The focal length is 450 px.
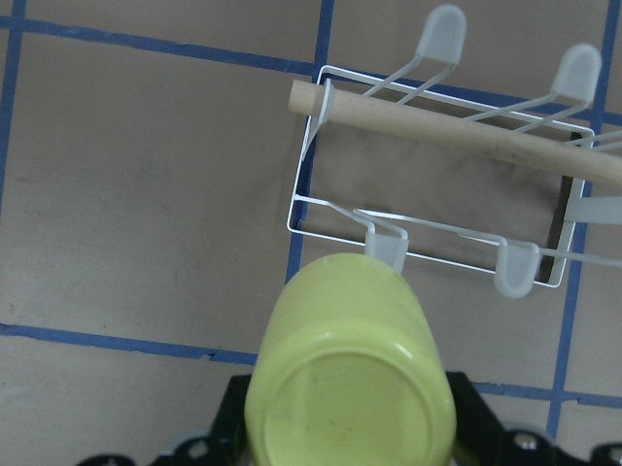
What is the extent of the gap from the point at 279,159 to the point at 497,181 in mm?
179

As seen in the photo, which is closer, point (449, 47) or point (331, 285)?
point (331, 285)

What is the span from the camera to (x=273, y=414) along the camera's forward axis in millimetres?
129

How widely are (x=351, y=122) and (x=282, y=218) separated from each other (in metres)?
0.18

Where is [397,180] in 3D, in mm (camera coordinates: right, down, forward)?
(69, -43, 366)

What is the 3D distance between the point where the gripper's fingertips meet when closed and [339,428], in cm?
2.8

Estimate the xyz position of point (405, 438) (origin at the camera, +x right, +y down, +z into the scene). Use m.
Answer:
(0.027, 0.060, 0.133)

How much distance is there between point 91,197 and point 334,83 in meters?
0.21

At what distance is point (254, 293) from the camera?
14.39 inches

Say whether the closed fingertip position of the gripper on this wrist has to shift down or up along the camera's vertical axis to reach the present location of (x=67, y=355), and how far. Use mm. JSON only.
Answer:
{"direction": "down", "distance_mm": 41}

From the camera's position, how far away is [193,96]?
0.35 metres

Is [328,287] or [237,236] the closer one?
[328,287]

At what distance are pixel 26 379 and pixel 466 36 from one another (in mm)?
447

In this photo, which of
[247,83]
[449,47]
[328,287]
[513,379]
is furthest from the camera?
[513,379]

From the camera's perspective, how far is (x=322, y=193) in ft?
1.19

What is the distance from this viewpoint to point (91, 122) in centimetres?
35.2

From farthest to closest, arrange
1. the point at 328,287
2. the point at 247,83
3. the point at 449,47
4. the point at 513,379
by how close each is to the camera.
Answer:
the point at 513,379, the point at 247,83, the point at 449,47, the point at 328,287

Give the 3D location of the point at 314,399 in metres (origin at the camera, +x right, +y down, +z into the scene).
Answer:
(0.000, 0.048, 0.130)

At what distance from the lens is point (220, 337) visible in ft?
1.20

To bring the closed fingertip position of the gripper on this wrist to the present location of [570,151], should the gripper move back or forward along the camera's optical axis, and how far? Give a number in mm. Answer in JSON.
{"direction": "forward", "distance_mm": 36}

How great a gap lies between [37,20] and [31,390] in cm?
29.1

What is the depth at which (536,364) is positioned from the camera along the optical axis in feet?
1.25

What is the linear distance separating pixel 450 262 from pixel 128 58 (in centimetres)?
30.1

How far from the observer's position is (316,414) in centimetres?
13.1

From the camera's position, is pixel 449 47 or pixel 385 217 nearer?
pixel 449 47

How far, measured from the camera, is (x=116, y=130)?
1.160ft

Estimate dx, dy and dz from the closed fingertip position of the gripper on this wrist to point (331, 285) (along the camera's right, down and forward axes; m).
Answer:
(-0.005, -0.039, 0.003)
